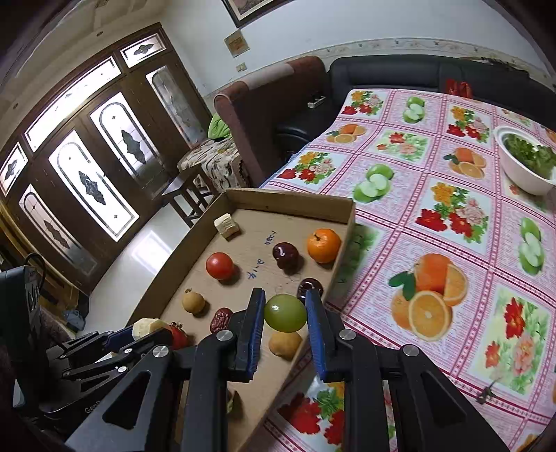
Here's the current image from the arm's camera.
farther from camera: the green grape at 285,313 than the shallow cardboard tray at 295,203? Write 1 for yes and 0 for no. 0
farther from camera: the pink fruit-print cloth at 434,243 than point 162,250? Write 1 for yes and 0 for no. 0
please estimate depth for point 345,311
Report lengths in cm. The camera is 19 cm from point 345,311.
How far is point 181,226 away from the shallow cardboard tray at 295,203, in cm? Just about 218 cm.
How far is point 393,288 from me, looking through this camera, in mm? Estimated at 183 mm.
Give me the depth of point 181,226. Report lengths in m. About 2.14 m from the camera.
